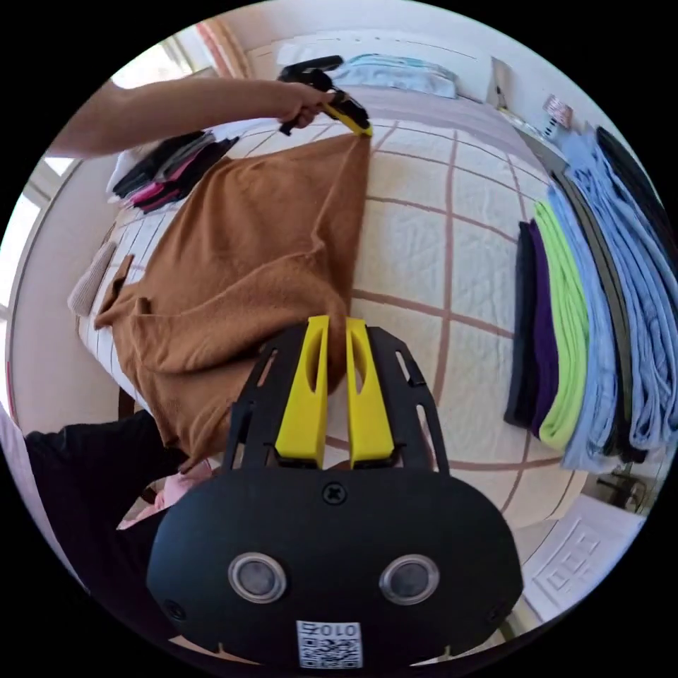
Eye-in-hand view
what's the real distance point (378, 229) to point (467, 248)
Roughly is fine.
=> 14 centimetres.
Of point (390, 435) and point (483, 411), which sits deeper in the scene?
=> Point (483, 411).
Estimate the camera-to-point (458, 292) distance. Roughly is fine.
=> 23 centimetres.
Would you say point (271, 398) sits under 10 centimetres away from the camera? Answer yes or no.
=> Yes.
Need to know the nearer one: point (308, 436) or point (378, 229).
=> Point (308, 436).
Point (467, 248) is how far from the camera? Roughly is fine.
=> 24 centimetres.
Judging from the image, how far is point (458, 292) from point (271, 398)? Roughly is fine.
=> 26 centimetres.
